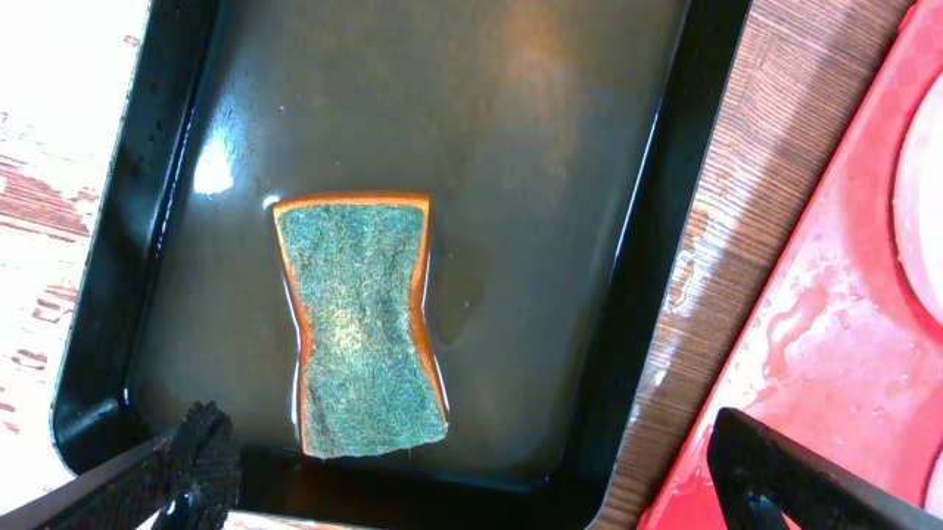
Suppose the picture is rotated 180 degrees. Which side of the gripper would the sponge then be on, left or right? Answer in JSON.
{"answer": "right"}
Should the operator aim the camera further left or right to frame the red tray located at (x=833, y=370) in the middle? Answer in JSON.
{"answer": "right"}
